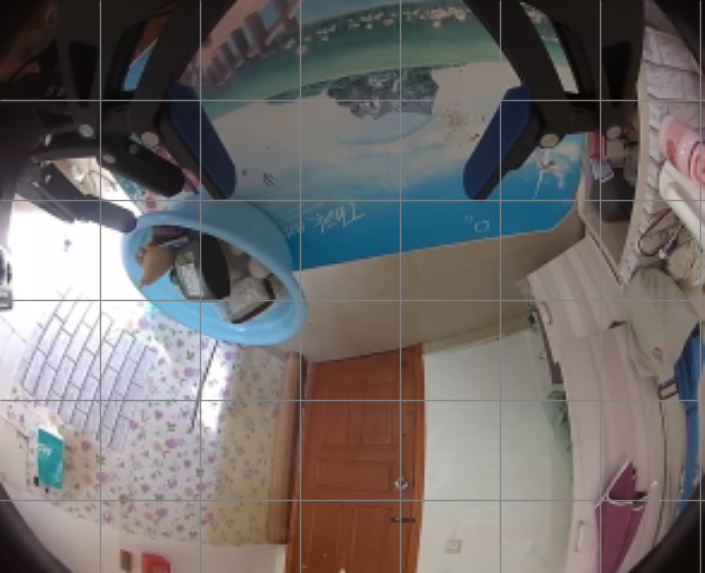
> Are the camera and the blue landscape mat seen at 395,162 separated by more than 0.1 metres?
yes
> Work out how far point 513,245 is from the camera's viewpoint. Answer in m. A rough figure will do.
0.99 metres
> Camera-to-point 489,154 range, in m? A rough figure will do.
0.08 metres
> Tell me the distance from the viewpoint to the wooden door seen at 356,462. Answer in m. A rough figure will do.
1.37 metres
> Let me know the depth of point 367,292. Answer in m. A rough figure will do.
1.31 metres
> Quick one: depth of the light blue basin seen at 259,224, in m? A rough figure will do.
0.27 metres
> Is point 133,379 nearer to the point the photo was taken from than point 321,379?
yes
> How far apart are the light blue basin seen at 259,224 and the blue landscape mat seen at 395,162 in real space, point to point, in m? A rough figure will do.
0.15 metres
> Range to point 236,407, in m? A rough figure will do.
1.42 metres
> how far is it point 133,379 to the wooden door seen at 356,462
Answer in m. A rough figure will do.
1.33 metres
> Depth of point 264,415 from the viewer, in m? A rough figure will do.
1.57 metres
